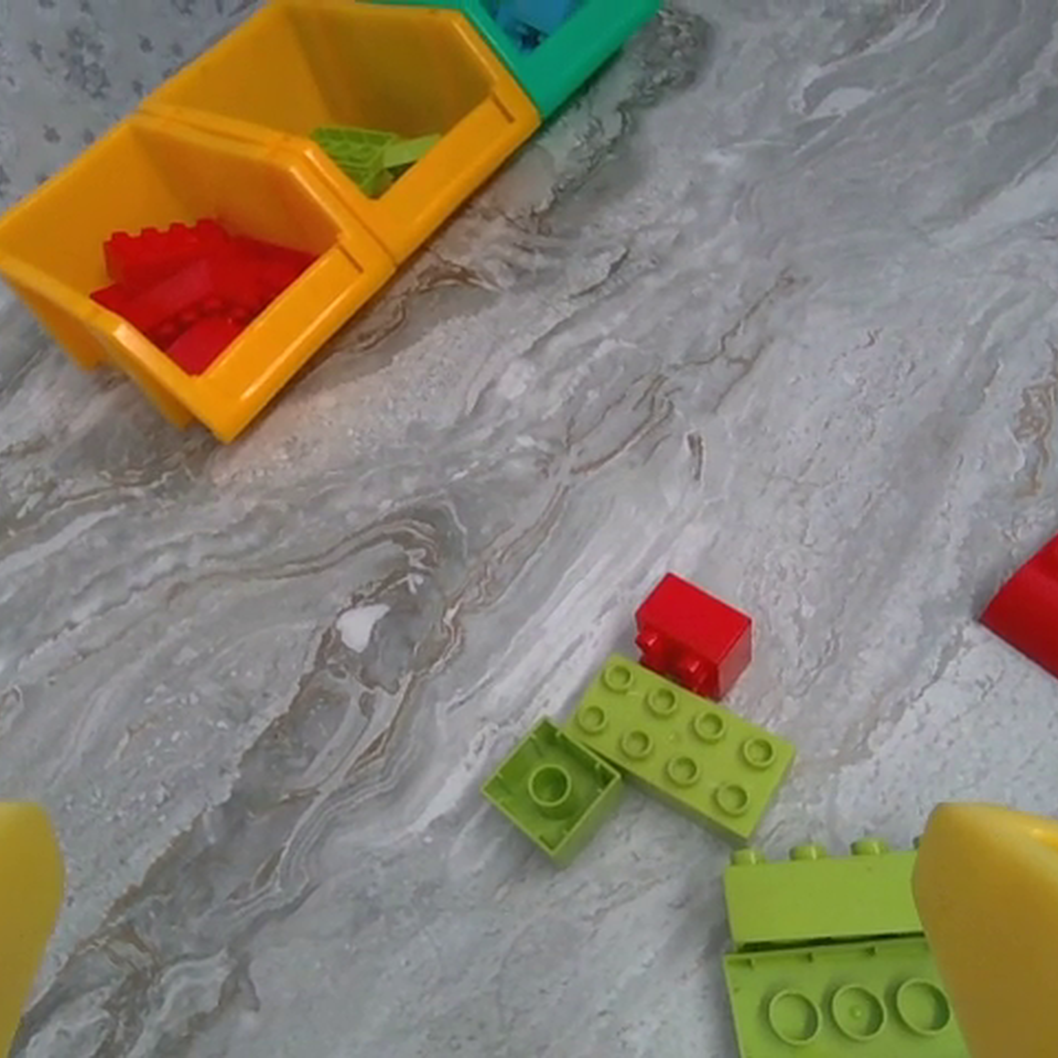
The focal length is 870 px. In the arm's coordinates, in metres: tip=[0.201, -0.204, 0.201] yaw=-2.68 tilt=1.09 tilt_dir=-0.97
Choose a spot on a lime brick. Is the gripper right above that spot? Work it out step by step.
Lime brick: pixel (810, 898)
Going straight down, the gripper lands at: (663, 1036)
Gap right in the picture ≈ 0.043 m
Gap up in the picture ≈ 0.026 m
Picture right, in the arm's axes = (cos(yaw), sin(yaw)) = (cos(-2.68), sin(-2.68)) = (-0.895, -0.445)
Picture up, in the arm's axes = (-sin(yaw), cos(yaw)) = (0.445, -0.895)
Move = gap right × picture right + gap up × picture up = 0.043 × (-0.895, -0.445) + 0.026 × (0.445, -0.895) = (-0.027, -0.042) m
Goal = tip + move = (0.201, -0.204) + (-0.027, -0.042) = (0.174, -0.246) m
Length of the move = √((-0.027)² + (-0.042)²) = 0.050 m
Lined up (within 0.02 m)? 0.050 ≥ 0.02, so no
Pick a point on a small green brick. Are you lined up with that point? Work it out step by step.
Small green brick: pixel (704, 759)
Going straight down, the gripper lands at: (663, 1036)
Gap right in the picture ≈ 0.022 m
Gap up in the picture ≈ 0.071 m
Picture right, in the arm's axes = (cos(yaw), sin(yaw)) = (cos(-2.68), sin(-2.68)) = (-0.895, -0.445)
Picture up, in the arm's axes = (-sin(yaw), cos(yaw)) = (0.445, -0.895)
Move = gap right × picture right + gap up × picture up = 0.022 × (-0.895, -0.445) + 0.071 × (0.445, -0.895) = (0.012, -0.073) m
Goal = tip + move = (0.201, -0.204) + (0.012, -0.073) = (0.213, -0.277) m
Length of the move = √(0.012² + (-0.073)²) = 0.074 m
Lined up (within 0.02 m)? 0.074 ≥ 0.02, so no
